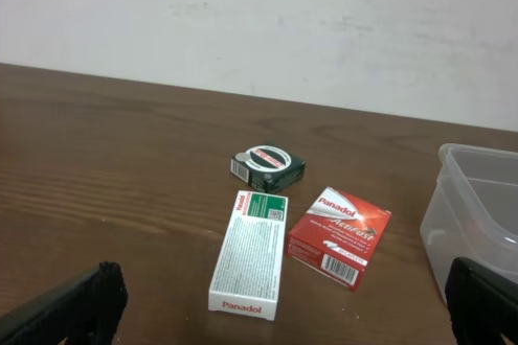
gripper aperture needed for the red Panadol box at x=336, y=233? 6.8 centimeters
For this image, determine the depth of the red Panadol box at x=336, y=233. 30.1 centimeters
